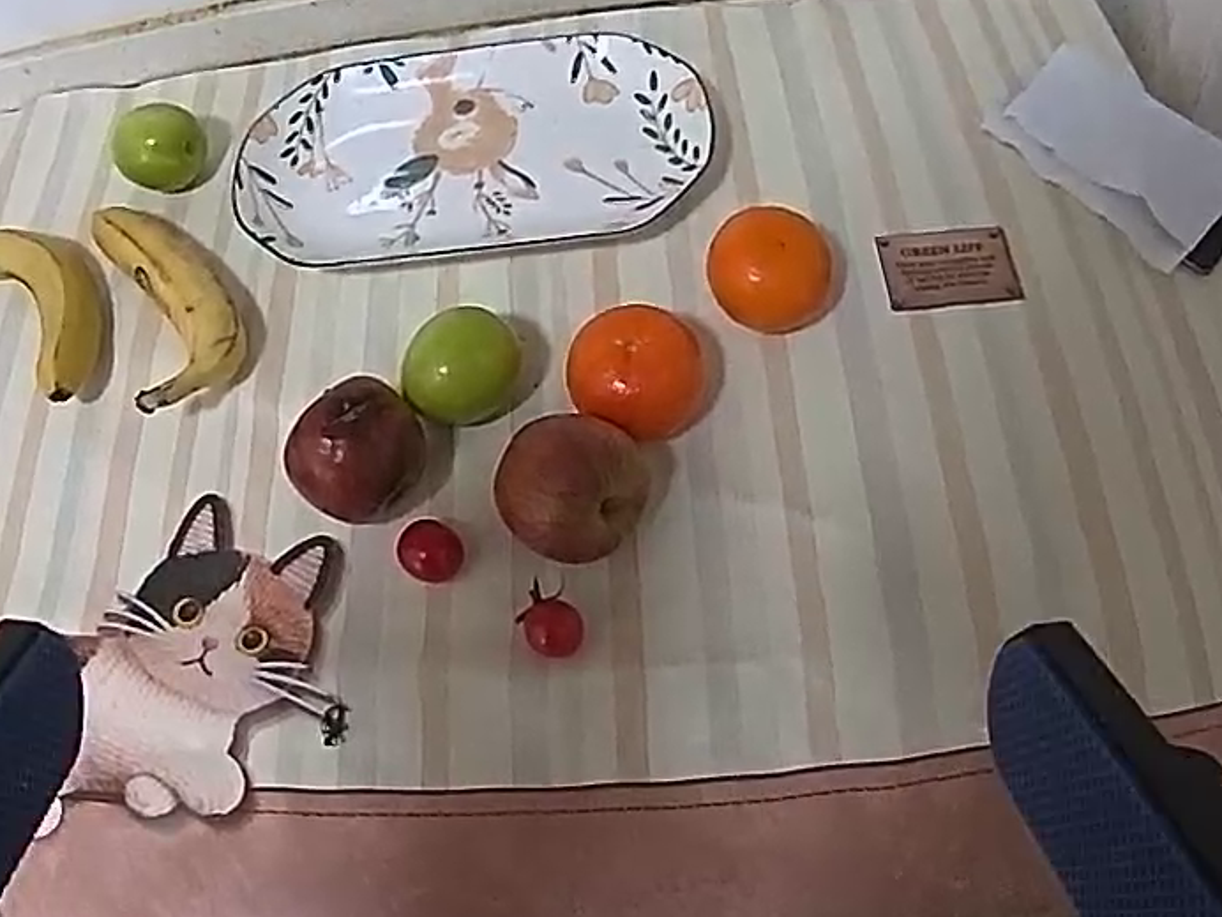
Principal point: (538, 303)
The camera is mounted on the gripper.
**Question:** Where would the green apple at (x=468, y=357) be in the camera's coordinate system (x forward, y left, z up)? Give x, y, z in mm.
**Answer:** (507, 31, -17)

